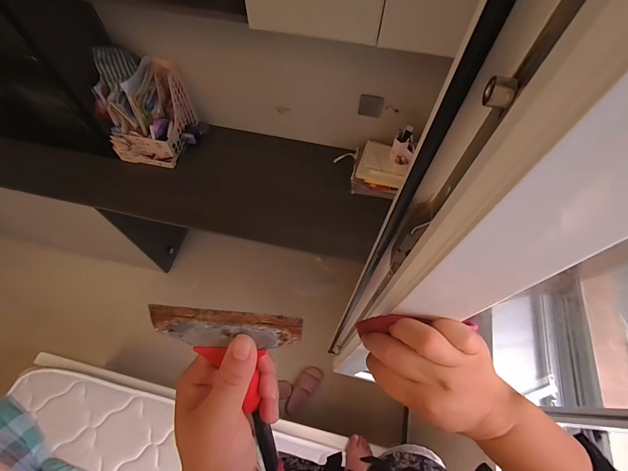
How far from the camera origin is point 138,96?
3.700 feet

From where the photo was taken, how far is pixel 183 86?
1.26 meters

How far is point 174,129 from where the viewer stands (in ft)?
4.20

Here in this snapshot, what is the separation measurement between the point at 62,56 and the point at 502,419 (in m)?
1.38

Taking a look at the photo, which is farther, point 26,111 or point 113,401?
point 26,111

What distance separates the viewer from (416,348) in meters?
0.23

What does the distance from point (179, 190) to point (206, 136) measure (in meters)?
0.35

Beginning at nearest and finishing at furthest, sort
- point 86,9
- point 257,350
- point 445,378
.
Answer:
point 257,350 → point 445,378 → point 86,9

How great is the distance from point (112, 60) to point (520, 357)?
64.96 inches

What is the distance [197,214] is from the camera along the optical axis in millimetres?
1775

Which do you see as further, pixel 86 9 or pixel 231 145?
pixel 231 145

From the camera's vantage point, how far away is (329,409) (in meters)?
1.58

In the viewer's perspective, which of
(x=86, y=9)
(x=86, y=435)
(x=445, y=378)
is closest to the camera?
(x=445, y=378)

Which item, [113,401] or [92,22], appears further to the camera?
[113,401]

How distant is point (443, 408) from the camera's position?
23.1 cm

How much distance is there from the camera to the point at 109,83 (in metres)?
1.12

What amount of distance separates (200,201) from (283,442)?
1241 mm

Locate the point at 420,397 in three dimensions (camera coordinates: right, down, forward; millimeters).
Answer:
(79, 122, 234)

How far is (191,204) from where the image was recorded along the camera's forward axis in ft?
5.65

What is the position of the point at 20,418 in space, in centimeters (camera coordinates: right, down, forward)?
(-101.8, 63.3, 105.6)

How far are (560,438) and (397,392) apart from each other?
139 mm

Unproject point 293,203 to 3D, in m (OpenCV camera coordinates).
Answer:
(-0.123, -0.185, 1.802)

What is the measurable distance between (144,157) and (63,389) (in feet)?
3.08
